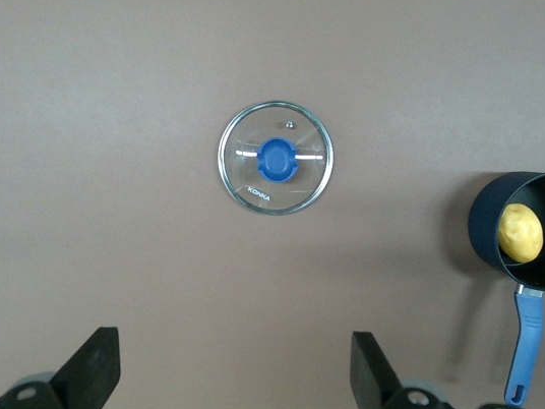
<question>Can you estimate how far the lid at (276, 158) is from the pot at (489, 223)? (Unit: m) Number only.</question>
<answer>0.316</answer>
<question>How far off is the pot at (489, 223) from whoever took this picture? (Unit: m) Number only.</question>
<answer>0.564</answer>
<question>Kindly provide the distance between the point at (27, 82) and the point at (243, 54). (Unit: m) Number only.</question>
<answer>0.321</answer>
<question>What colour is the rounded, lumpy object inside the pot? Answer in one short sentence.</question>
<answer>It is yellow.</answer>
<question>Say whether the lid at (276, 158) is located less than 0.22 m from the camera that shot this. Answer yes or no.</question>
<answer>no</answer>
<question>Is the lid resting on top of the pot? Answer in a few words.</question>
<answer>No, it's away from the pot.</answer>
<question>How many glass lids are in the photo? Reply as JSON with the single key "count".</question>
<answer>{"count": 1}</answer>
